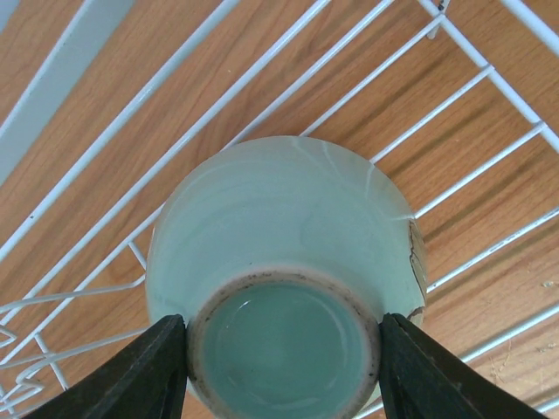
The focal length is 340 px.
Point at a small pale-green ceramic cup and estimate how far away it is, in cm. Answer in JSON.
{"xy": [286, 243], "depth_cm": 9.0}
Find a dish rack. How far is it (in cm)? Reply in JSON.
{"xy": [26, 388], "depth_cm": 26.8}
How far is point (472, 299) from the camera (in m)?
0.162
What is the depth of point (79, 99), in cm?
23.8
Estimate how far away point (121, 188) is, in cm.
22.9
